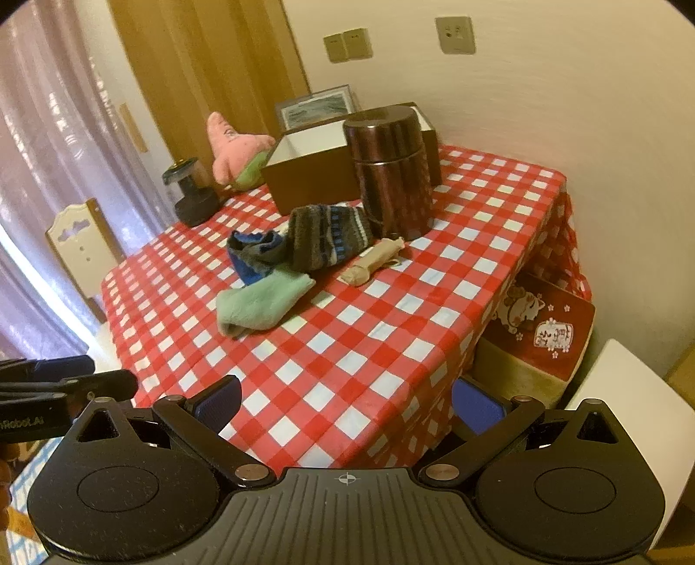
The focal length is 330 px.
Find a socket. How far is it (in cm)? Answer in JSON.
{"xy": [334, 42], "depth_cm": 70.1}
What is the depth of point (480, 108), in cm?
58.2
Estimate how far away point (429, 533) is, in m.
0.041
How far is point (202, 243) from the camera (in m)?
0.675
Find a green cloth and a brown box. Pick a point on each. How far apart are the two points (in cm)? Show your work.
Green cloth: pixel (259, 304), depth ~ 41.8 cm
Brown box: pixel (307, 167), depth ~ 56.8 cm
Difference in the image plane ~ 25.8 cm
Depth difference = 56.8 - 41.8 = 15.0 cm
Distance = sqrt(difference in the image plane**2 + depth difference**2) = sqrt(25.8**2 + 15.0**2) = 29.8 cm
